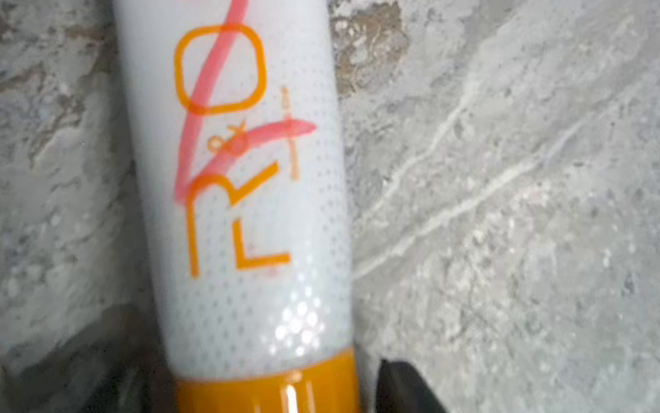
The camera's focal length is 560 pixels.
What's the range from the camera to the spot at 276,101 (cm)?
8.7 cm

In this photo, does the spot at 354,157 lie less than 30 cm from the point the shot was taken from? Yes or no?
yes

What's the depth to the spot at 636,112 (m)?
0.125 m

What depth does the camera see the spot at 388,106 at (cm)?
11.4 cm

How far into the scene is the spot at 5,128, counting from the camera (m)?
0.098 m

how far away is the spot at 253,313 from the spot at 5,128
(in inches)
2.3 in

